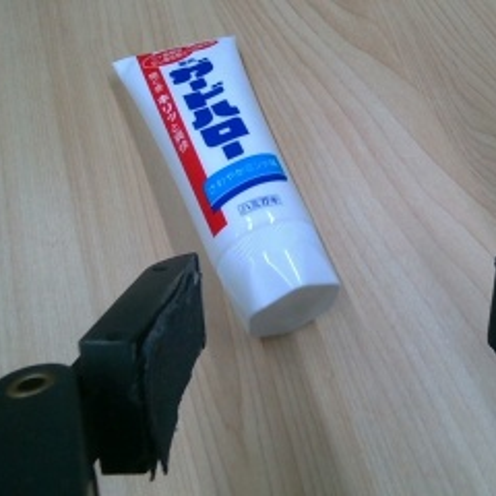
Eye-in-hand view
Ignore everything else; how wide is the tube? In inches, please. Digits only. 1.5
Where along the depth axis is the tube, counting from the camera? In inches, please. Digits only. 6.3
